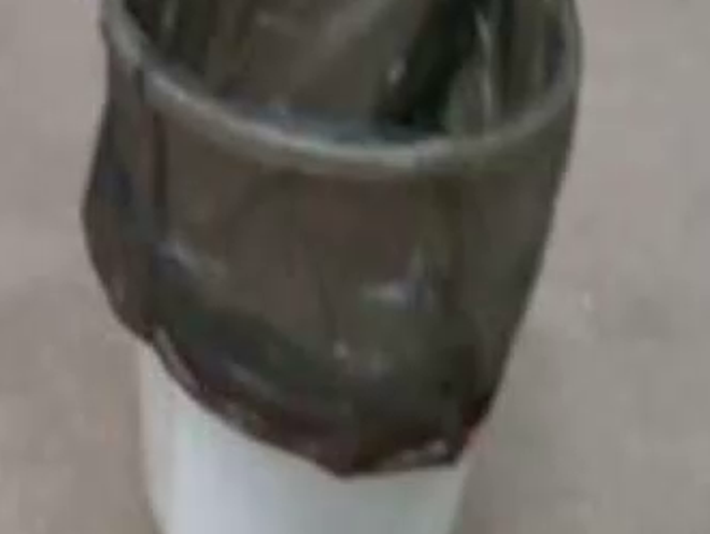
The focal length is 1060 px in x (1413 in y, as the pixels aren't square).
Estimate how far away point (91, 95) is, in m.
0.953
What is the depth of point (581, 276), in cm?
81.3
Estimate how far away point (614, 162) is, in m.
0.937
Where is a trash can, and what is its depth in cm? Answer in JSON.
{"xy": [345, 169], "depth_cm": 43.5}
